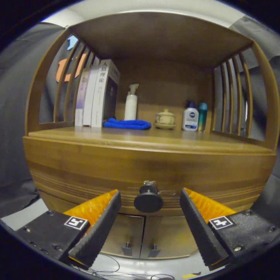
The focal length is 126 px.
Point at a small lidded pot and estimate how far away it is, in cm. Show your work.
Pixel: (164, 118)
Opposite edges: (155, 118), (175, 119)
Size in the image = √((175 − 155)² + (119 − 118)²) = 20 px
Actual size ≈ 7.6 cm
Distance = focal length × actual size / size in the image = 126 × 7.6 / 20 = 47.9 cm
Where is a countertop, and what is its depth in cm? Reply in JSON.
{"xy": [148, 141], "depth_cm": 20.2}
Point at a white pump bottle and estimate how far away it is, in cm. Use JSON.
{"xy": [132, 102], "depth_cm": 46.8}
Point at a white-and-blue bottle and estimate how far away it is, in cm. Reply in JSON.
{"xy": [191, 117], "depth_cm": 48.2}
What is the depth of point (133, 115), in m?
0.480
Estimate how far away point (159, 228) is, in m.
0.197
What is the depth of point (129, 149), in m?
0.176
